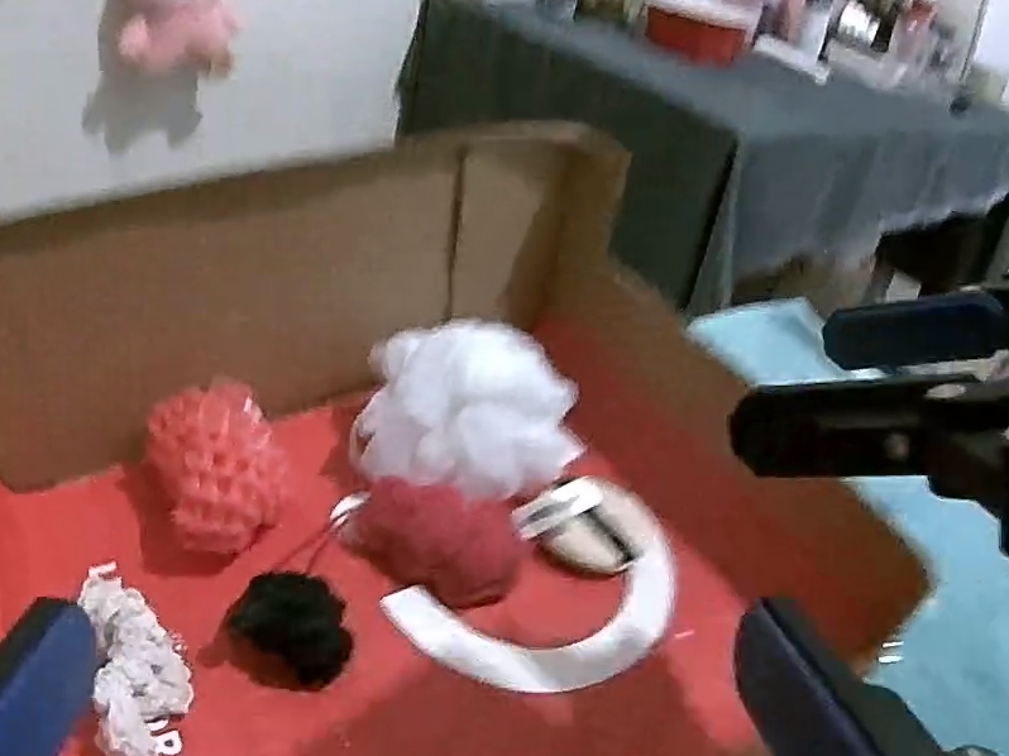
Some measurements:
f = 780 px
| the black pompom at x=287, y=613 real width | 45 mm |
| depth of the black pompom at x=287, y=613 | 261 mm |
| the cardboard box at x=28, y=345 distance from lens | 290 mm |
